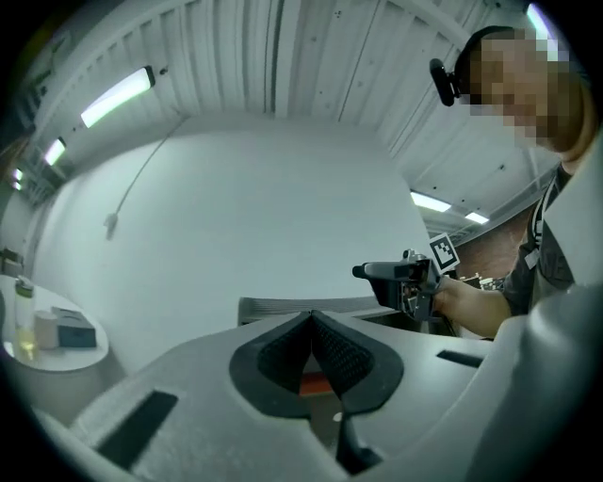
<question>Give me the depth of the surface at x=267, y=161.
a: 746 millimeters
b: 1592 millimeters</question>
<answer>a</answer>
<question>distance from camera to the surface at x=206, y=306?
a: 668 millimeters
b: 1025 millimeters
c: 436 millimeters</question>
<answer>c</answer>
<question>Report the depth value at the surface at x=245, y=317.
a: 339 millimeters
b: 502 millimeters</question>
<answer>a</answer>
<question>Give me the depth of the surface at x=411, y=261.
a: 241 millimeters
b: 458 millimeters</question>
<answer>a</answer>
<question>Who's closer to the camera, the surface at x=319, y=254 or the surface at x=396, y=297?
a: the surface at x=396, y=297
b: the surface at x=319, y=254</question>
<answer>a</answer>
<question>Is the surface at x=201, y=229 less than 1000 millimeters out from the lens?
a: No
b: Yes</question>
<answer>b</answer>
